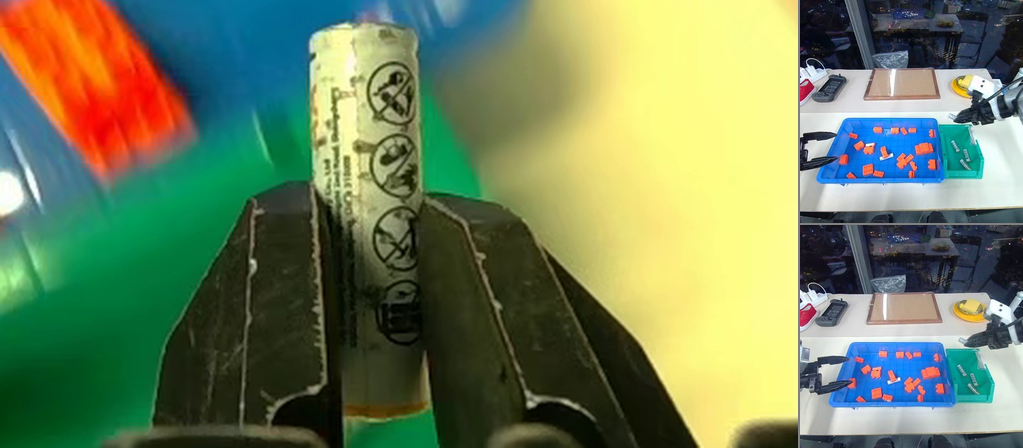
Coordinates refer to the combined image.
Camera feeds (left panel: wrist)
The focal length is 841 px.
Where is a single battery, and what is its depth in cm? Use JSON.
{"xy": [366, 200], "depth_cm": 10.1}
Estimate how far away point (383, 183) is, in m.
0.10
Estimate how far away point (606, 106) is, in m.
0.26
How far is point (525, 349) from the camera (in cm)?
6.8
